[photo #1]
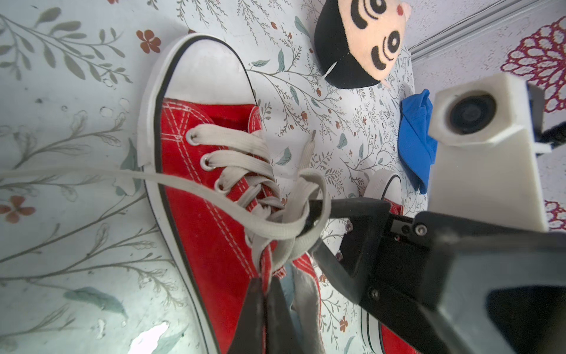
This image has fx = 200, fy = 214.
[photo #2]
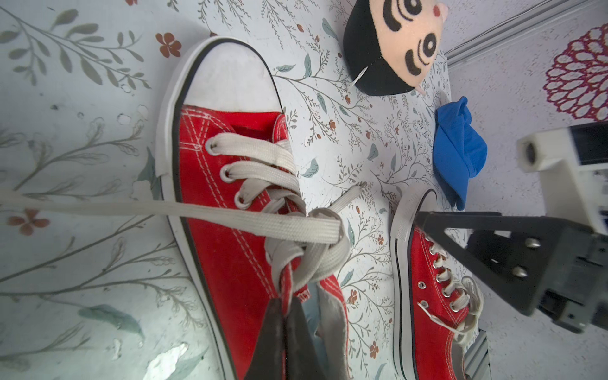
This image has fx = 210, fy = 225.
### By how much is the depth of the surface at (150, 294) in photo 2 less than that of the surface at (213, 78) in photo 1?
0.033 meters

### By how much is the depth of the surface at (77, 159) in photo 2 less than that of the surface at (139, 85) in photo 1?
0.024 meters

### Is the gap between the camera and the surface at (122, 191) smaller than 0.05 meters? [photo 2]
no

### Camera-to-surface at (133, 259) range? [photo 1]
0.119 meters

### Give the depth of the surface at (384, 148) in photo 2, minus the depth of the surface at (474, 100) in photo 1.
0.196 meters

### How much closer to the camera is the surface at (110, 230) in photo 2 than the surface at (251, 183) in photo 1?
0.039 meters

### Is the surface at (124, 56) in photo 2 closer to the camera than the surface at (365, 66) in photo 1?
yes

